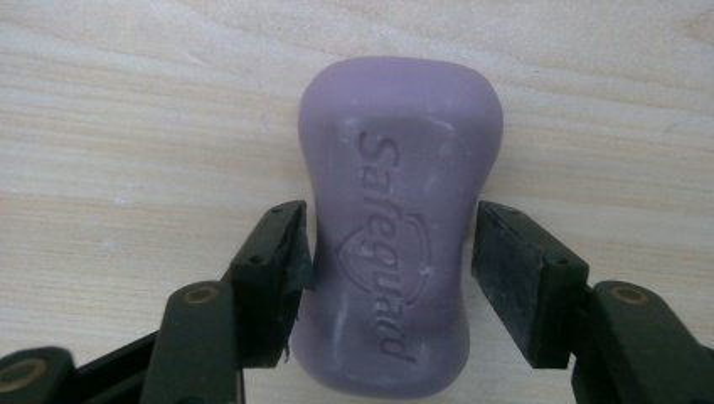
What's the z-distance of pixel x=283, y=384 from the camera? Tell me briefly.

Maybe 13.5 cm.

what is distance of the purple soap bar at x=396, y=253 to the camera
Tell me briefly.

About 7.5 cm from the camera.

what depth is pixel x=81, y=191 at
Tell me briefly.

12.3 cm, roughly.

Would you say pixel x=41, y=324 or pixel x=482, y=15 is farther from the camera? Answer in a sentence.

Pixel x=41, y=324 is the more distant one.

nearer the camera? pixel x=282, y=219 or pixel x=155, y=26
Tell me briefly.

Looks like pixel x=282, y=219.

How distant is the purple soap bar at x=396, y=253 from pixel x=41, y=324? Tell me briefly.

About 14.6 cm.

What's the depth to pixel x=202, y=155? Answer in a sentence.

I'd say 11.8 cm.

